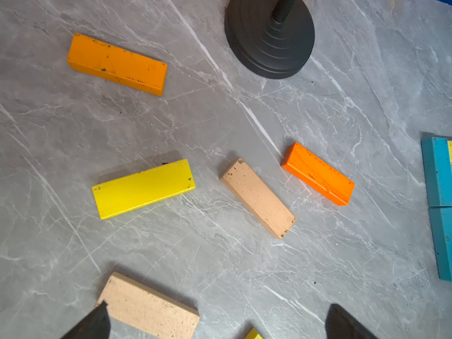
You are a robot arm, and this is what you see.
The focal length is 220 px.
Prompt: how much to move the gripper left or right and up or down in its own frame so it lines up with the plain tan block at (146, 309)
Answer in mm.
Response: Left 65 mm, down 88 mm

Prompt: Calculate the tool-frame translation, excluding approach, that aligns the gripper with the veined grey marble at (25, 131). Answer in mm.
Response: Left 177 mm, up 43 mm

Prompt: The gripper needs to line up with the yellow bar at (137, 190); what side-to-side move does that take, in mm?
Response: Left 76 mm

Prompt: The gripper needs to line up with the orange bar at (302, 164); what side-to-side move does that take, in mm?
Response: Right 94 mm

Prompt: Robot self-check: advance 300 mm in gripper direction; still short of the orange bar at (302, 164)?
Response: No

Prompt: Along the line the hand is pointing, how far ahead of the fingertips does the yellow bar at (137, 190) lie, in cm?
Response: 12.1 cm

